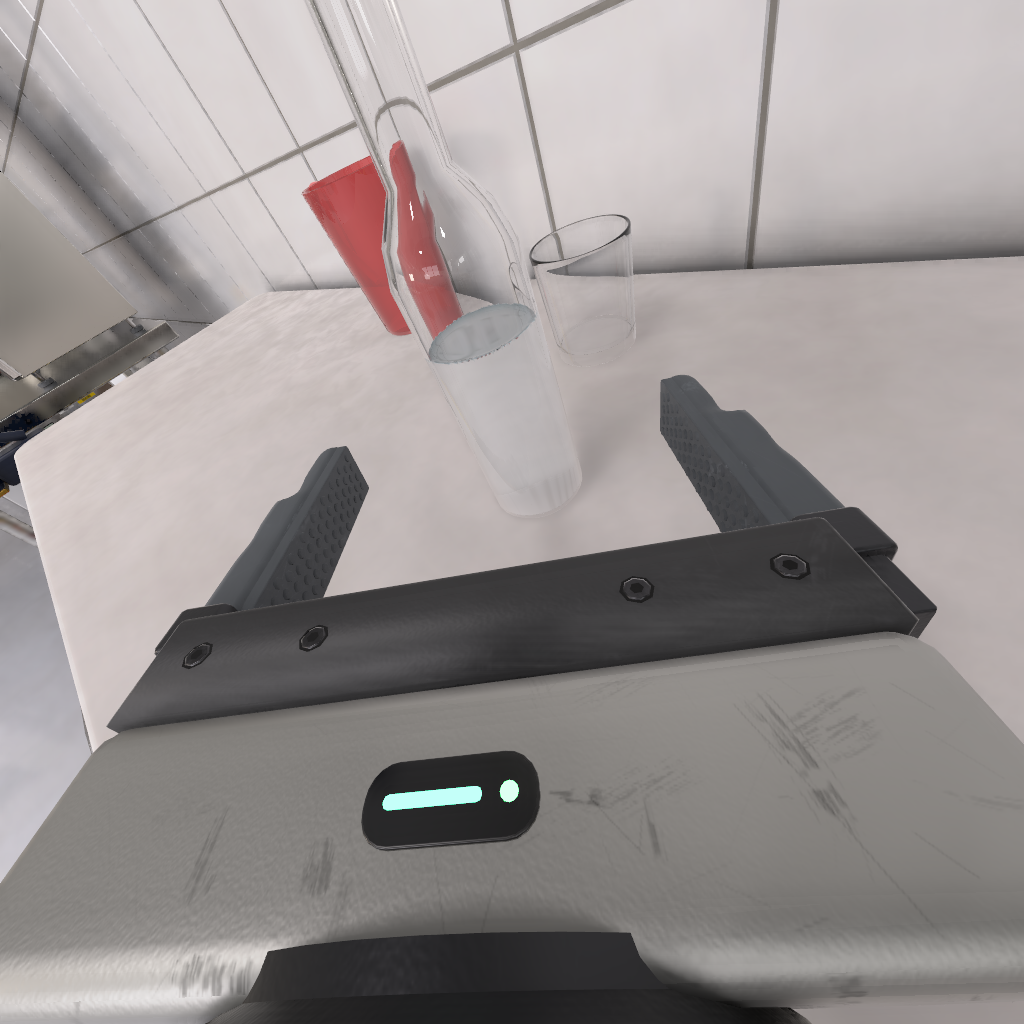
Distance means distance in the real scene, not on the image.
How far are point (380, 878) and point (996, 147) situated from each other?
49.5cm

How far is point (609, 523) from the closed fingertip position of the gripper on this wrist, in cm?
12.7

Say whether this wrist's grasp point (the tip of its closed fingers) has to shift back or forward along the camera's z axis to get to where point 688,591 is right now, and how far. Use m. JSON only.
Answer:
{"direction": "back", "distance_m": 0.093}

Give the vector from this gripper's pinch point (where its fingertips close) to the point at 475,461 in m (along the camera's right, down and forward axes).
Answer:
(-0.026, -0.014, 0.185)

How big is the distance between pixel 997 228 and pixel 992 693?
0.36 metres

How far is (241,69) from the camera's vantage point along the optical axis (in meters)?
0.60

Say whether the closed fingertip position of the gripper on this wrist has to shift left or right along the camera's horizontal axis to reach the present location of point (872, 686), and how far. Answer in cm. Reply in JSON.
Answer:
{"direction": "right", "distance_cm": 4.1}

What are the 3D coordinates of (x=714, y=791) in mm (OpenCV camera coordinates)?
(19, 26, 39)

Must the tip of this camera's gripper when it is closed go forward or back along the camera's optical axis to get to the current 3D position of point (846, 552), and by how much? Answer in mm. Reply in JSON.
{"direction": "back", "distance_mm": 93}

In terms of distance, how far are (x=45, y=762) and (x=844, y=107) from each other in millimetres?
2489

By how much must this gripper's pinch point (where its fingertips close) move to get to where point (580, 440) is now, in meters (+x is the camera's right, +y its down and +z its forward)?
(0.055, -0.027, 0.162)

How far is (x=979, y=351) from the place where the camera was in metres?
0.25

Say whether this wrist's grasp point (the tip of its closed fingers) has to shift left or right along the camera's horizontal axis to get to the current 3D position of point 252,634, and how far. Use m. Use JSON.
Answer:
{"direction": "left", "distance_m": 0.040}

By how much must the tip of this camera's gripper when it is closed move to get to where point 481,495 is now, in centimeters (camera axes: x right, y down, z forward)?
(-1.9, 1.5, 15.7)

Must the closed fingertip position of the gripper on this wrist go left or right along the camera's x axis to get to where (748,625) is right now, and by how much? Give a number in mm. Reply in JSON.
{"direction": "right", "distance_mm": 33}

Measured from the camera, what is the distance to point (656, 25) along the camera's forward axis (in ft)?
1.07

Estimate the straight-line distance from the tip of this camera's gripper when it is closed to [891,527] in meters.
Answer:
0.20

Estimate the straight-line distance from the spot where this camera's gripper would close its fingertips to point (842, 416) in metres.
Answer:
0.23

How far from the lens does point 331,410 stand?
0.48 m

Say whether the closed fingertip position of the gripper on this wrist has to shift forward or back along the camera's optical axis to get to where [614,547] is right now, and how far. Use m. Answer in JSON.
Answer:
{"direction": "forward", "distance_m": 0.092}
